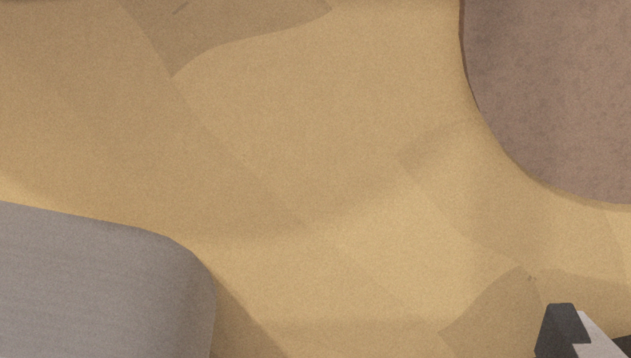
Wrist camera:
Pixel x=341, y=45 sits 11cm from the camera.
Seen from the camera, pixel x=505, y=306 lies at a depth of 15cm.
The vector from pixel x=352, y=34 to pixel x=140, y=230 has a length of 6cm.
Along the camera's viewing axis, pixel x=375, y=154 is 13cm out.
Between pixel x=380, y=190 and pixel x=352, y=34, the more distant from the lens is pixel x=380, y=190.
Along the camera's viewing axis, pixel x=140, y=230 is 14cm out.
